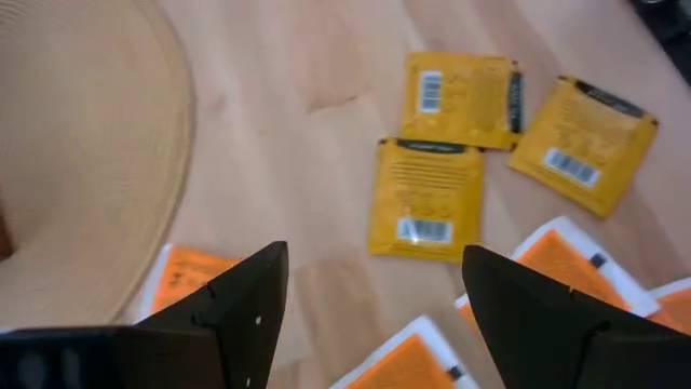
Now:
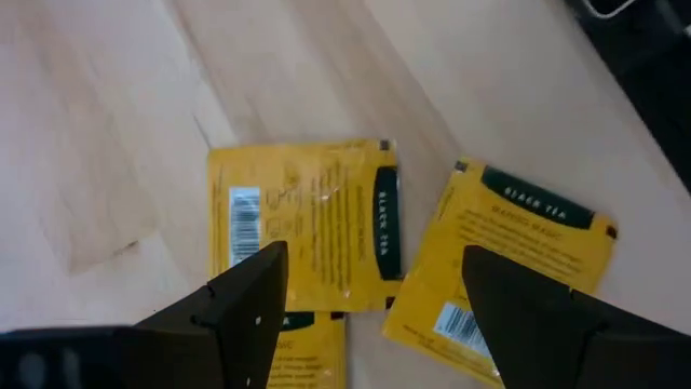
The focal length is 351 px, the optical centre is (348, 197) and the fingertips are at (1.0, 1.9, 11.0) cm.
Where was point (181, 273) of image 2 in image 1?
[382, 118]
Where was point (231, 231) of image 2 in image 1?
[421, 92]
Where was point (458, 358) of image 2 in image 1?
[558, 178]
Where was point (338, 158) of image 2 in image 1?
[488, 64]
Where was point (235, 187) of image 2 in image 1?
[425, 70]
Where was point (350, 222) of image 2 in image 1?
[494, 97]
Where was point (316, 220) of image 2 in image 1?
[474, 93]
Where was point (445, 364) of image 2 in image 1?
[549, 183]
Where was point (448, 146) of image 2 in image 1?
[555, 68]
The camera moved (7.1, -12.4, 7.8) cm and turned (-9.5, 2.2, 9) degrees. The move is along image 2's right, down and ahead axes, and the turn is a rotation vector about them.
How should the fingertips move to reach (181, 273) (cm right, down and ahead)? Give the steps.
Same point in image 1: (382, 118)
Lens distortion: small
Without the rotation = (382, 118) rotated by (9.5, -2.2, -9) degrees = (352, 51)
Parallax in y = 51 - 273 = -222 px
Pixels from centre = 51 - 197 = -146 px
Depth = (focal length * move down - pixels from centre * move ahead) / parallax = (351 * (-12.4) - (-146) * 7.8) / (-222) = (-4352.4 - (-1138.8)) / (-222) = -3213.6 / (-222) = 14.5 cm
Right of the camera = (x - centre x) * depth / focal length = (181 - 348) * 14.5 / 351 = -6.9 cm
Down from the camera = (y - centre y) * depth / focal length = (273 - 197) * 14.5 / 351 = 3.1 cm
From the fingertips = (right, down, depth) - fingertips = (-6.9, 3.1, 14.5) - (1.0, 1.9, 11.0) = (-7.9, 1.2, 3.5) cm
Between the fingers? no
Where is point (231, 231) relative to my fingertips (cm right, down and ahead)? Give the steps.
Same point in image 1: (421, 92)
Lens distortion: small
Without the rotation = (421, 92) rotated by (9.5, -2.2, -9) degrees = (389, 16)
Parallax in y = 16 - 231 = -215 px
Pixels from centre = 16 - 197 = -181 px
Depth = (focal length * move down - pixels from centre * move ahead) / parallax = (351 * (-12.4) - (-181) * 7.8) / (-215) = (-4352.4 - (-1411.8)) / (-215) = -2940.6 / (-215) = 13.7 cm
Right of the camera = (x - centre x) * depth / focal length = (231 - 348) * 13.7 / 351 = -4.6 cm
Down from the camera = (y - centre y) * depth / focal length = (231 - 197) * 13.7 / 351 = 1.3 cm
From the fingertips = (right, down, depth) - fingertips = (-4.6, 1.3, 13.7) - (1.0, 1.9, 11.0) = (-5.6, -0.6, 2.7) cm
Between the fingers? no
